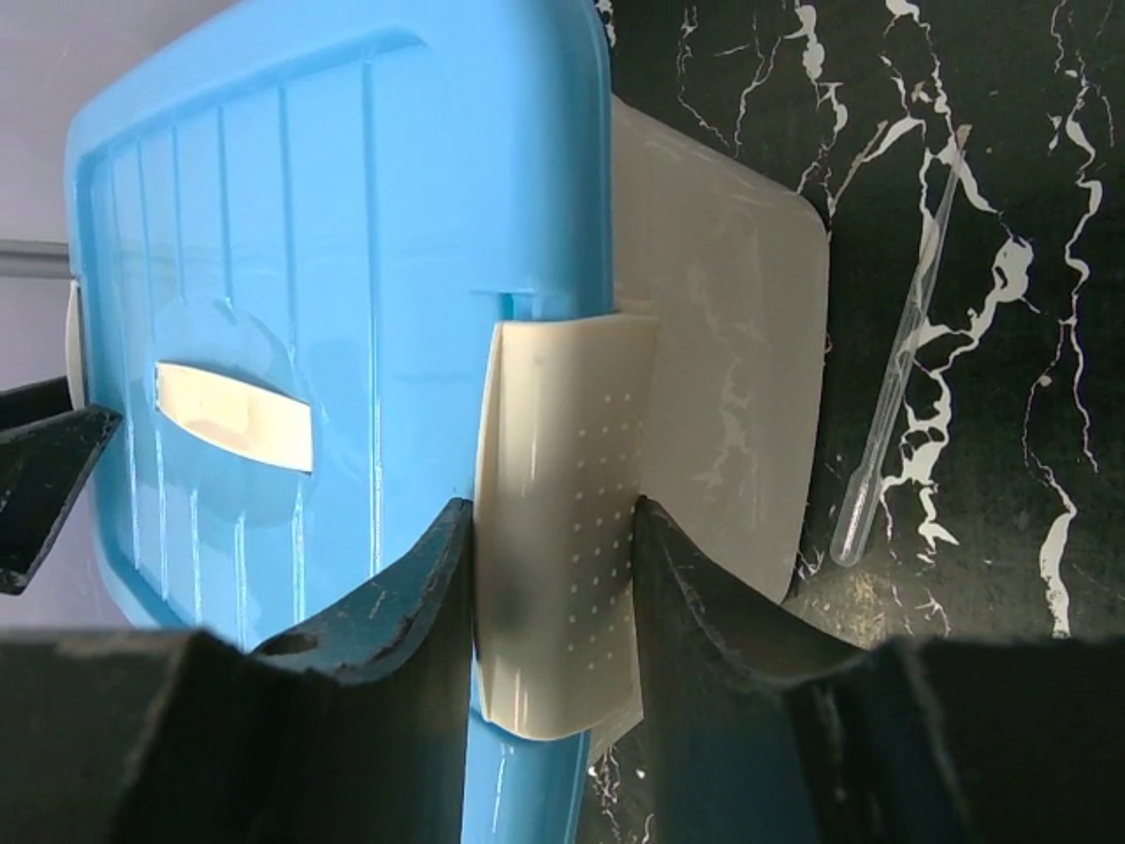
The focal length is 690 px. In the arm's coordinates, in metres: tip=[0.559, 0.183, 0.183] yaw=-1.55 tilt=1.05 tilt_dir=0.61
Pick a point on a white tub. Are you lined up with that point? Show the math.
White tub: pixel (739, 352)
Going straight down, the gripper lands at: (860, 457)
Offset right in the image ≈ -0.005 m
Offset up in the image ≈ 0.038 m
Image right, in the arm's axes = (cos(yaw), sin(yaw)) = (cos(-1.55), sin(-1.55)) = (0.021, -1.000)
Image up, in the arm's axes = (-sin(yaw), cos(yaw)) = (1.000, 0.021)
Move = offset right * image right + offset up * image up = -0.005 * (0.021, -1.000) + 0.038 * (1.000, 0.021) = (0.038, 0.006) m
Goal = tip + move = (0.559, 0.183) + (0.038, 0.006) = (0.597, 0.189) m
Length of the move = sqrt(0.038^2 + 0.006^2) = 0.038 m
Lined up (within 0.02 m)? 0.038 >= 0.02, so no
